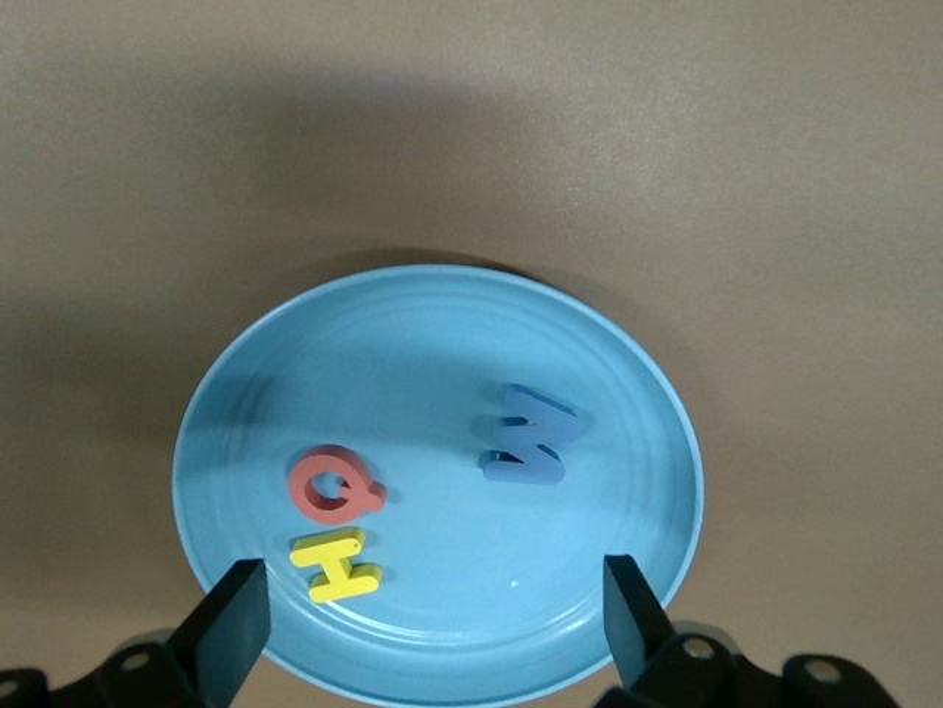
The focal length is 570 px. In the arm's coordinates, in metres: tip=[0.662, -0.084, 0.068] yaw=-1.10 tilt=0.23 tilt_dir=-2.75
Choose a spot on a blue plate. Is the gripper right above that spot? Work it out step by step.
Blue plate: at (388, 365)
Where the gripper would land: (448, 449)
Gap right in the picture: about -0.022 m
Gap up in the picture: about 0.036 m
Picture right, in the arm's axes = (cos(yaw), sin(yaw)) = (cos(-1.10), sin(-1.10)) = (0.454, -0.891)
Picture up, in the arm's axes = (-sin(yaw), cos(yaw)) = (0.891, 0.454)
Move = gap right * picture right + gap up * picture up = -0.022 * (0.454, -0.891) + 0.036 * (0.891, 0.454) = (0.022, 0.036) m
Goal = tip + move = (0.662, -0.084) + (0.022, 0.036) = (0.684, -0.048) m
Distance to move = sqrt(0.022^2 + 0.036^2) = 0.042 m
Lined up (within 0.02 m)? 0.042 >= 0.02, so no
